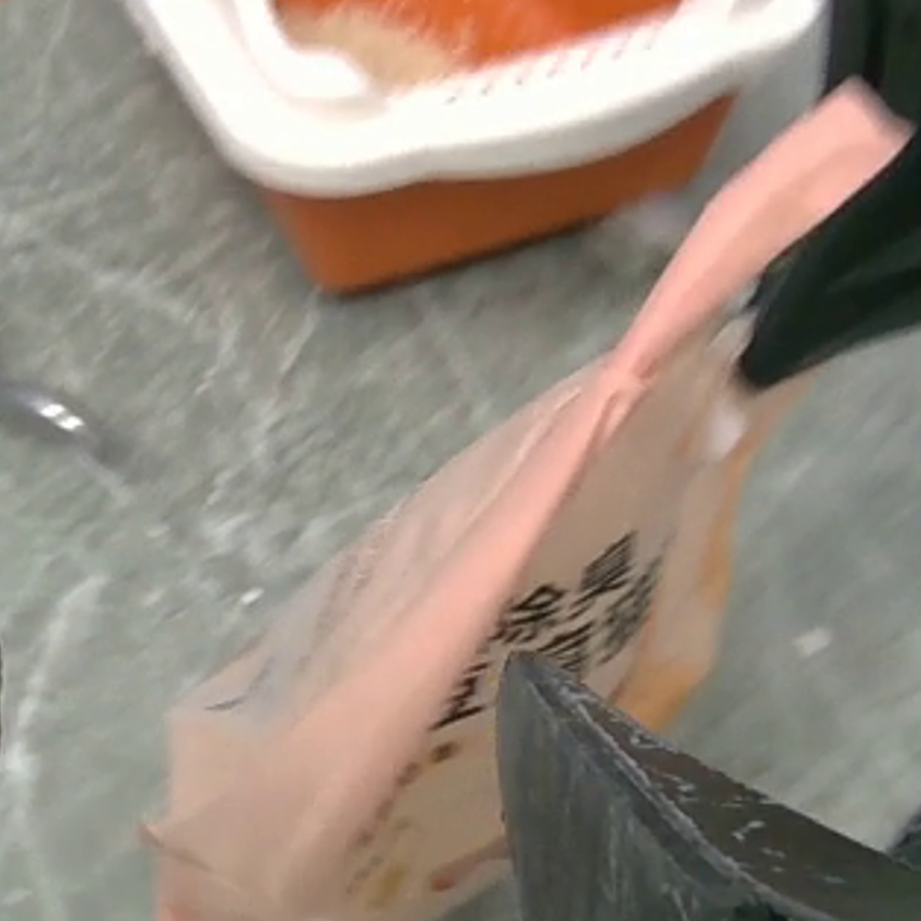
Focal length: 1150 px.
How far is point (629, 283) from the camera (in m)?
0.601
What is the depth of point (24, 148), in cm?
67.1
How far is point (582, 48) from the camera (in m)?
0.499
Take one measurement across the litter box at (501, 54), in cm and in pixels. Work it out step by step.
Physical size: about 27.7 cm
Opposite edges: (156, 54), (778, 54)
Size in pixels = 778 - 156 = 622 px
